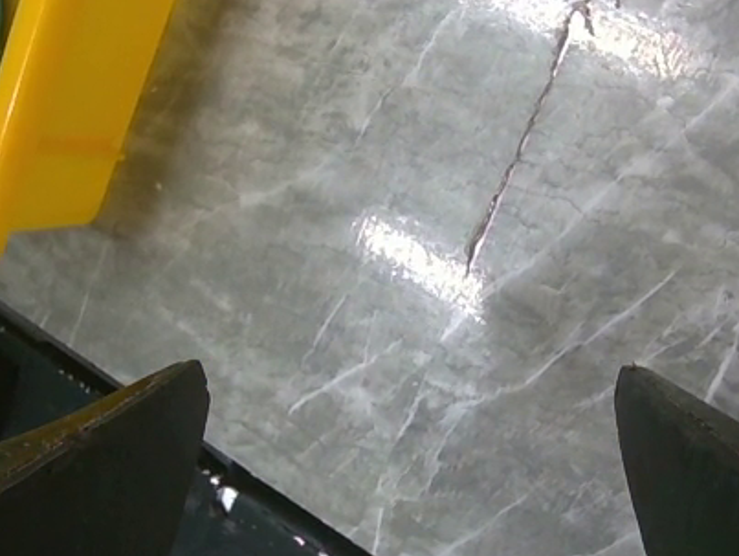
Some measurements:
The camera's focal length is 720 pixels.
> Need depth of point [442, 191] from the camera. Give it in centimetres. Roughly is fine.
23
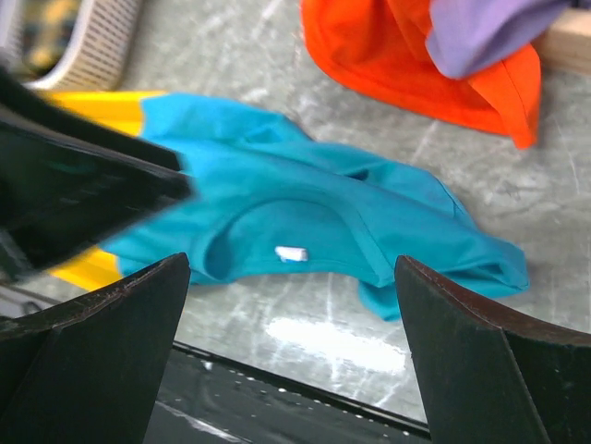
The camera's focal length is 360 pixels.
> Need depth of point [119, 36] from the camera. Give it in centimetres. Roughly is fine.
54
